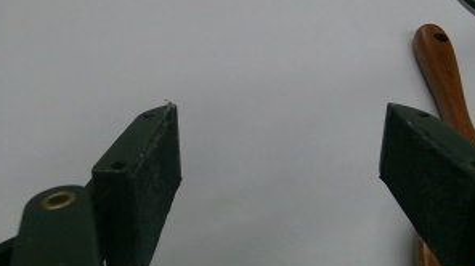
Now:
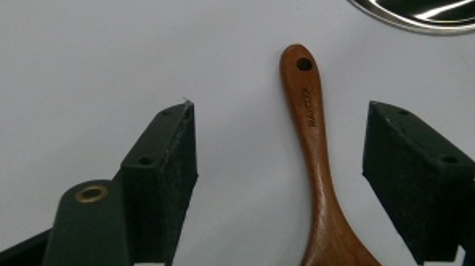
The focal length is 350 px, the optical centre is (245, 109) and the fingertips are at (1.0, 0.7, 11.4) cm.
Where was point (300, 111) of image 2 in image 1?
[440, 67]
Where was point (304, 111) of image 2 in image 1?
[443, 67]
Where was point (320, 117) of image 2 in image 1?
[457, 76]
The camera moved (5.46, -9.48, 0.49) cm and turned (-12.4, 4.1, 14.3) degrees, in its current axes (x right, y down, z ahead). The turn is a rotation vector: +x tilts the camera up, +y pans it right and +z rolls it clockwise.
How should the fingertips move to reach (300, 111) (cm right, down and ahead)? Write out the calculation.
Same point in image 1: (440, 67)
Lens distortion: small
With the camera's turn undone = (440, 67) rotated by (12.4, -4.1, -14.3) degrees = (394, -56)
Disparity in y = -56 − 111 = -167 px
Pixels from centre = -56 − 109 = -165 px
Depth = (focal length × move down − pixels from centre × move ahead) ÷ disparity = (350 × (-9.48) − (-165) × 0.49) ÷ (-167) = (-3318 − (-80.85)) ÷ (-167) = -3237.15 ÷ (-167) = 19.4 cm
Right of the camera = (x − centre x) × depth ÷ focal length = (300 − 245) × 19.4 ÷ 350 = 3.0 cm
Down from the camera = (y − centre y) × depth ÷ focal length = (111 − 109) × 19.4 ÷ 350 = 0.1 cm
Offset = (right, down, depth) − fingertips = (3.0, 0.1, 19.4) − (1.0, 0.7, 11.4) = (2.0, -0.6, 8.0) cm
Between the fingers? no
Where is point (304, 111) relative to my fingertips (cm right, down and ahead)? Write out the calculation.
Same point in image 1: (443, 67)
Lens distortion: small
With the camera's turn undone = (443, 67) rotated by (12.4, -4.1, -14.3) degrees = (397, -57)
Disparity in y = -57 − 111 = -168 px
Pixels from centre = -57 − 109 = -166 px
Depth = (focal length × move down − pixels from centre × move ahead) ÷ disparity = (350 × (-9.48) − (-166) × 0.49) ÷ (-168) = (-3318 − (-81.34)) ÷ (-168) = -3236.66 ÷ (-168) = 19.3 cm
Right of the camera = (x − centre x) × depth ÷ focal length = (304 − 245) × 19.3 ÷ 350 = 3.3 cm
Down from the camera = (y − centre y) × depth ÷ focal length = (111 − 109) × 19.3 ÷ 350 = 0.1 cm
Offset = (right, down, depth) − fingertips = (3.3, 0.1, 19.3) − (1.0, 0.7, 11.4) = (2.3, -0.6, 7.9) cm
Between the fingers? no
